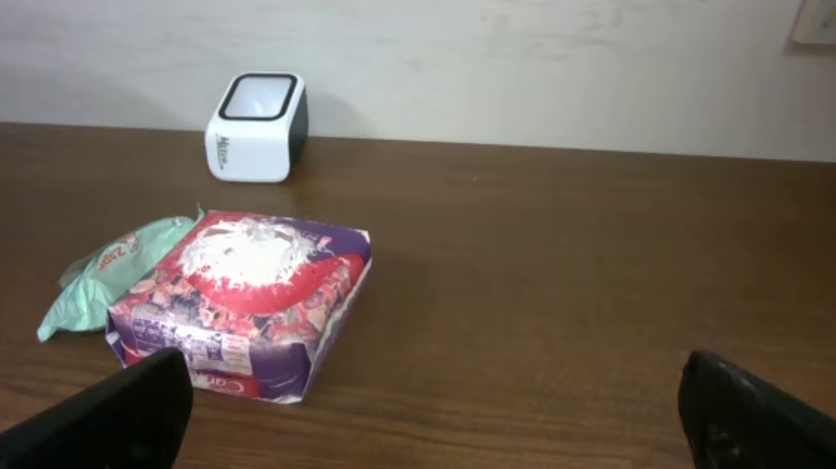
What's the camera's distance to the green packet? Answer: approximately 32.3 cm
Where does the green packet sit, left or right, with respect to the gripper? Answer: left
